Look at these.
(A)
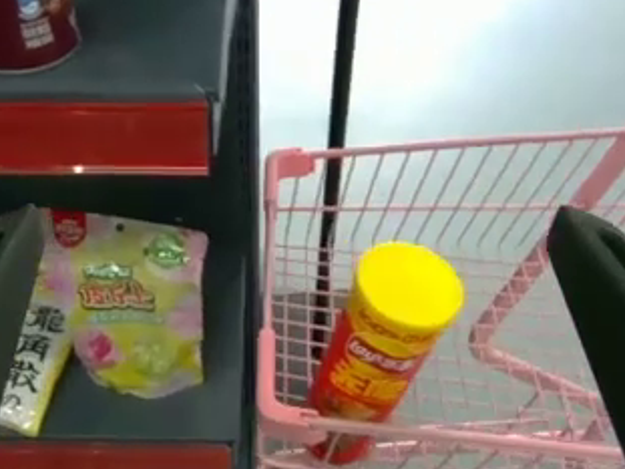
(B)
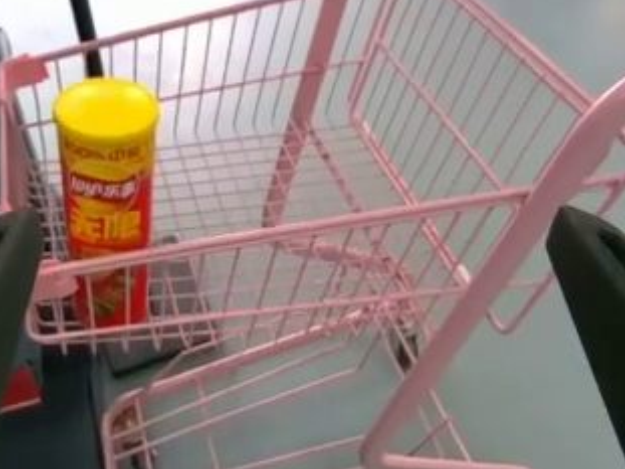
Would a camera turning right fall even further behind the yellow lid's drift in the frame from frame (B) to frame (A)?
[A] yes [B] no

B

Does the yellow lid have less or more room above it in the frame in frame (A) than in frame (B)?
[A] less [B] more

B

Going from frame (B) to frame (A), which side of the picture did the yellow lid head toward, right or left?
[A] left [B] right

B

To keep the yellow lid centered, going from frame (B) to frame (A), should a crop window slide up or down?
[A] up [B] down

B

